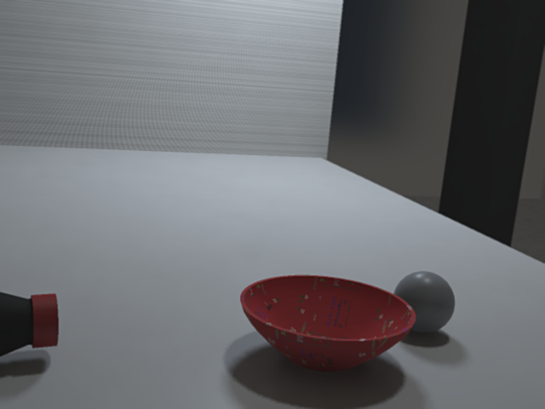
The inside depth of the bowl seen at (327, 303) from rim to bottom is 3.2 centimeters.
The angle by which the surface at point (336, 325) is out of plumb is 50 degrees.
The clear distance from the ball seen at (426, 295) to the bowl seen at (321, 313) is 1.8 centimeters.
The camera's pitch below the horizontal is 13 degrees.
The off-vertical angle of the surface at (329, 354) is 39 degrees.
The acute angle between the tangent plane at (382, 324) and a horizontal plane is 46 degrees.
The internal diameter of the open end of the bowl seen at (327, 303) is 10.3 centimeters.
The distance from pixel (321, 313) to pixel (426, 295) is 7.1 centimeters.
